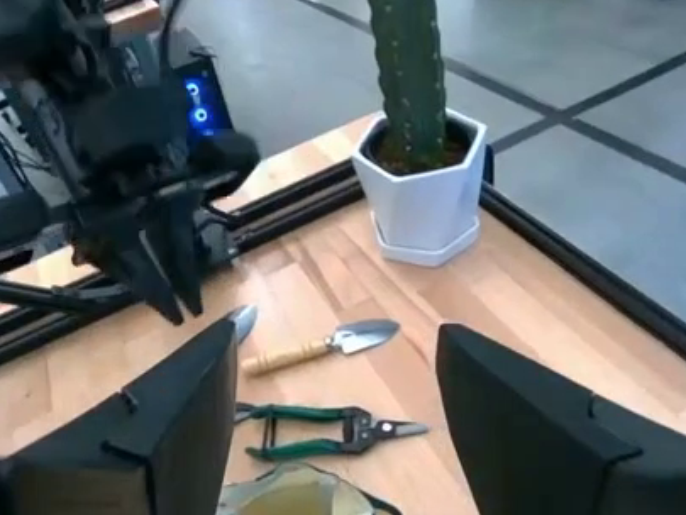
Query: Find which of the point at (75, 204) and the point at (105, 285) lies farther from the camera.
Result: point at (105, 285)
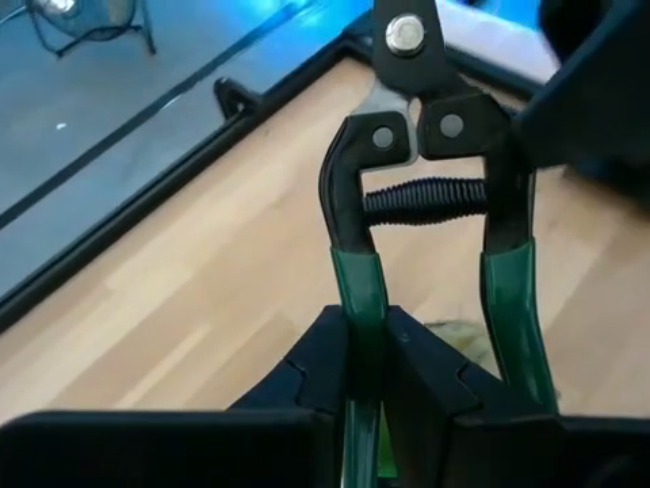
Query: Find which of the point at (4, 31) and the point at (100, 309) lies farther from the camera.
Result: point at (4, 31)
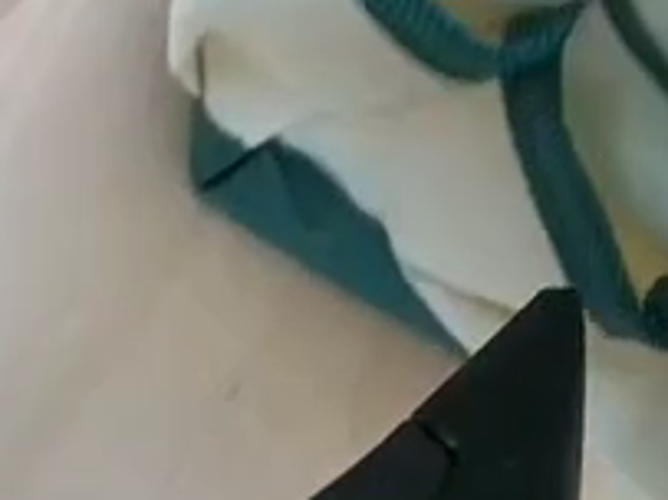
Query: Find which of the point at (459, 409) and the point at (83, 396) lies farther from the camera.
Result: point at (83, 396)
